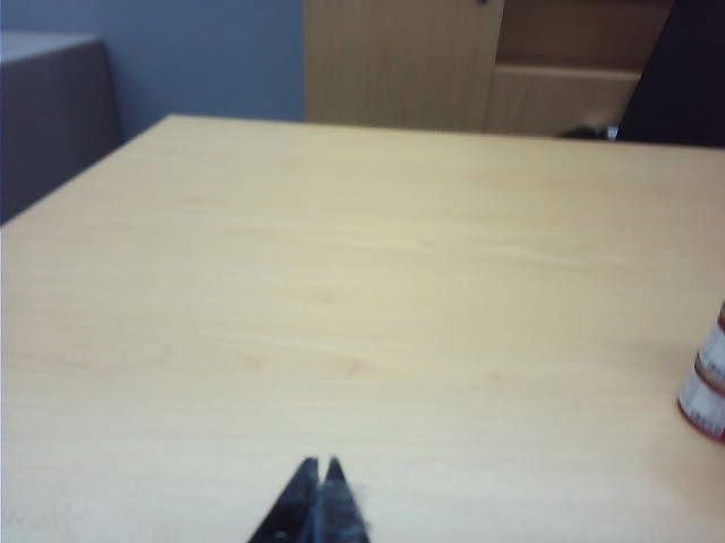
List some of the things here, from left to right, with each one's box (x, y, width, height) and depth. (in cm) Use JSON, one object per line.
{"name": "gray sofa", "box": [0, 32, 120, 191], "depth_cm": 177.2}
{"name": "wooden cabinet", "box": [305, 0, 368, 135], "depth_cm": 151.4}
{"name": "black chair", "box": [616, 0, 109, 147], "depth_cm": 124.9}

